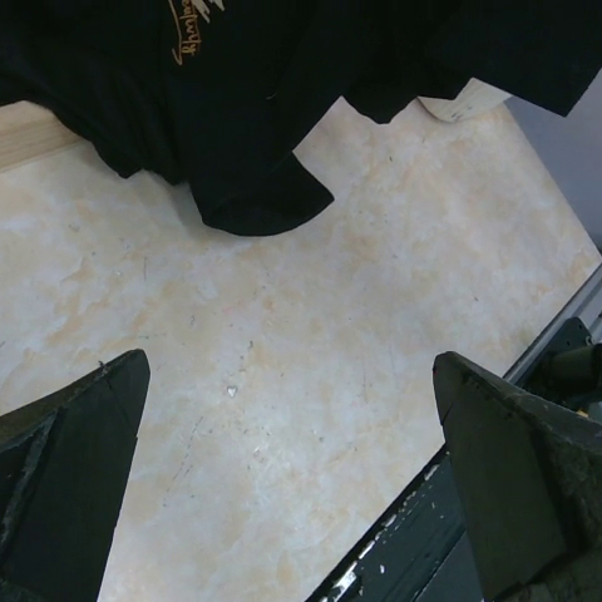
Q1. Distance the end effector must still advance to draw level with the cloth located at x=202, y=93? Answer in a sentence.
A1. The forward offset of the cloth located at x=202, y=93 from the gripper's fingertips along the gripper's pointing direction is 26.4cm.

Q2. How far must the arm move sideways so the gripper is aligned with the cloth located at x=202, y=93? Answer in a sentence.
A2. With respect to the gripper tips, the lateral displacement of the cloth located at x=202, y=93 is 6.7cm to the left.

